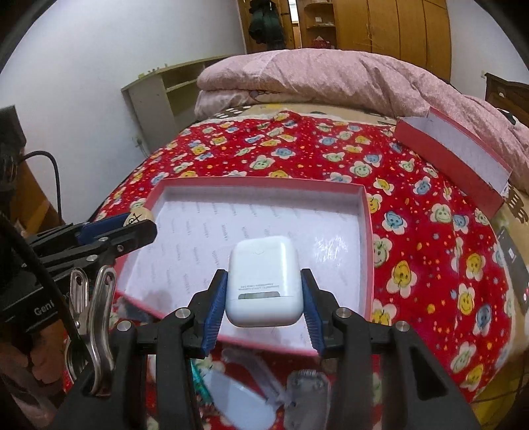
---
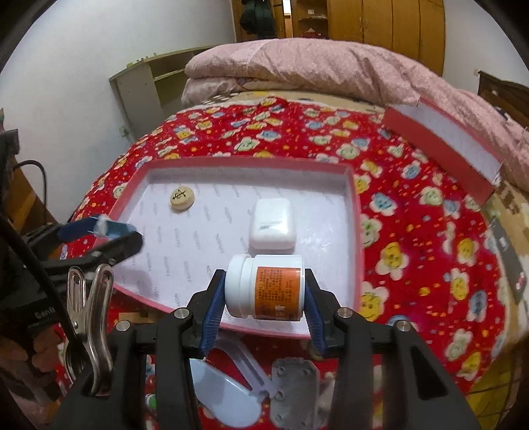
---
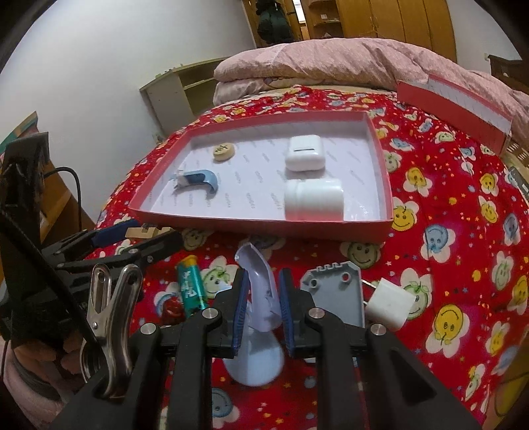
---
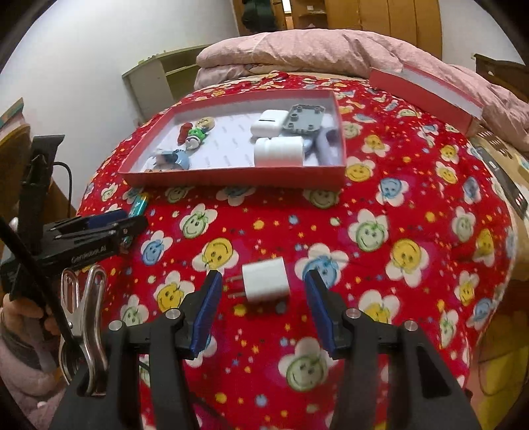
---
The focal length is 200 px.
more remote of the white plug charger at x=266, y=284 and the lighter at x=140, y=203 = The lighter.
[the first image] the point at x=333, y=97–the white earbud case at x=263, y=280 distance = 26.7 inches.
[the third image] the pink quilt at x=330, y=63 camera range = 21.3 inches.
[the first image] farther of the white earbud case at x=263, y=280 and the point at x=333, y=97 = The point at x=333, y=97.
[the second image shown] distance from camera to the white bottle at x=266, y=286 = 4.0 inches.
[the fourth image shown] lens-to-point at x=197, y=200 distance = 8.2 inches.
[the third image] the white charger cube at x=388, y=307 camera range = 3.9 inches.
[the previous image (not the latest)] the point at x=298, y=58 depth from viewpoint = 23.4 inches.
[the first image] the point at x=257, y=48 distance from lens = 92.4 inches.
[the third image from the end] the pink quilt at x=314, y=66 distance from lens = 20.7 inches.
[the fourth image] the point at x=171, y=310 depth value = 2.9 inches.
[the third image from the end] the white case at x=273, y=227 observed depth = 7.2 inches.
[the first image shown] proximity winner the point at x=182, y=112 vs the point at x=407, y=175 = The point at x=407, y=175.
